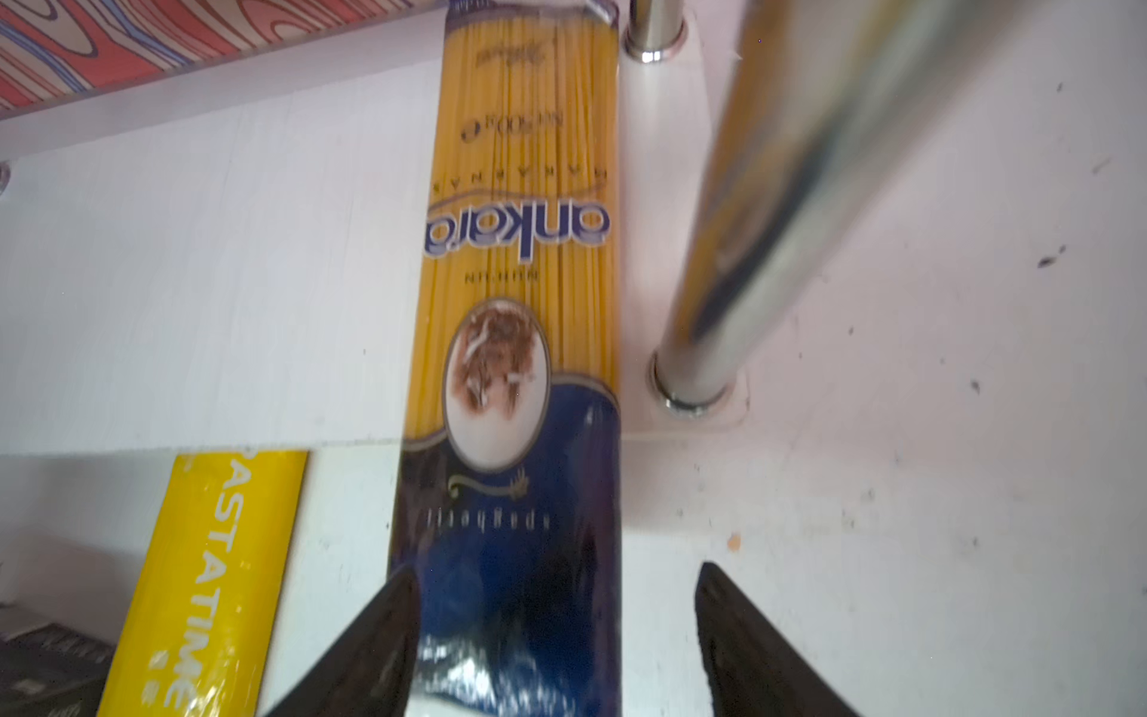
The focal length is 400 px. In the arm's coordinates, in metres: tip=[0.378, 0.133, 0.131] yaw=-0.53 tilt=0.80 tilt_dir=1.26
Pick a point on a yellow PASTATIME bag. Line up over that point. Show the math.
Yellow PASTATIME bag: pixel (201, 618)
Where the gripper would land: (570, 563)
Error right in the image: about -0.205 m
Error up in the image: about -0.038 m
Image right, in the arm's axes = (cos(yaw), sin(yaw)) = (cos(-0.53), sin(-0.53)) = (0.863, -0.506)
Image up, in the arm's axes = (-sin(yaw), cos(yaw)) = (0.506, 0.863)
Move = error right * image right + error up * image up = -0.205 * (0.863, -0.506) + (-0.038) * (0.506, 0.863) = (-0.196, 0.071) m
Goal = tip + move = (0.378, 0.133) + (-0.196, 0.071) = (0.182, 0.204) m
Distance to move = sqrt((-0.196)^2 + 0.071^2) = 0.208 m
Lined up before the move (within 0.02 m)? 0.208 >= 0.02, so no
